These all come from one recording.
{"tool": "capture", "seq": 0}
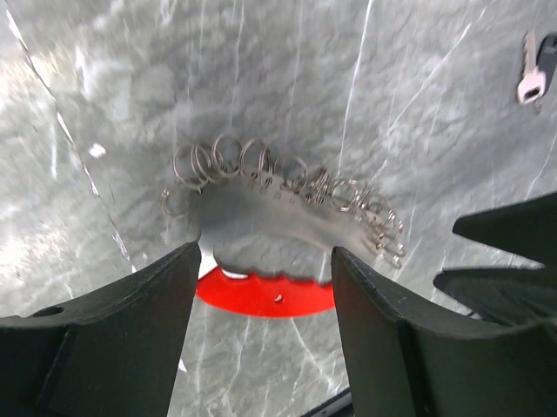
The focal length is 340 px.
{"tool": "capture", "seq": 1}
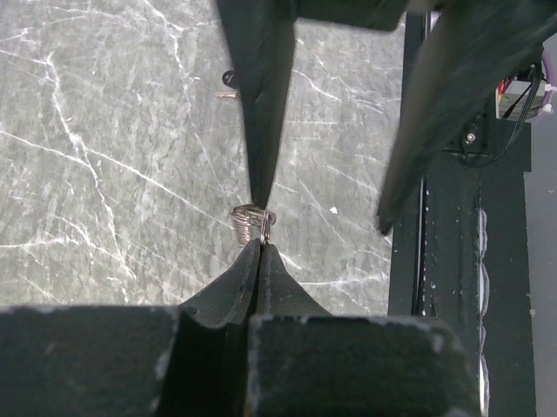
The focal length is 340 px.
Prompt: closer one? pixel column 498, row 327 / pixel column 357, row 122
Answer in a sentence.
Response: Pixel column 498, row 327 is closest.

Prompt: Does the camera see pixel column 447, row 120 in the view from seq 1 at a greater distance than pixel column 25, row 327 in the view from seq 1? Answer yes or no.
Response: yes

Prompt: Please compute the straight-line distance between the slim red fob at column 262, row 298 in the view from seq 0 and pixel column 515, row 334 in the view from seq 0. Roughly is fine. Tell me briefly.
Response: ~198 mm

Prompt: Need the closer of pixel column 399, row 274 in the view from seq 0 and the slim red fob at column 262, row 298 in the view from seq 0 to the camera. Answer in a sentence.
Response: The slim red fob at column 262, row 298 in the view from seq 0 is nearer the lens.

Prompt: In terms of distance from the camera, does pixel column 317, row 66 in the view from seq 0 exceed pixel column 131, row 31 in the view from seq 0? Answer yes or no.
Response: yes

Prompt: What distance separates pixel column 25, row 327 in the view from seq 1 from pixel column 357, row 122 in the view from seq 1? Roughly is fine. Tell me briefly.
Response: 448 mm

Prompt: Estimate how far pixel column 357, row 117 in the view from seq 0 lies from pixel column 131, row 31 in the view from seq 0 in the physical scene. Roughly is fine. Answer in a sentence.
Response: The distance is about 134 mm.

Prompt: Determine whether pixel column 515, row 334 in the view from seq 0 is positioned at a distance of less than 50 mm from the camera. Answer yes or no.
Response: yes

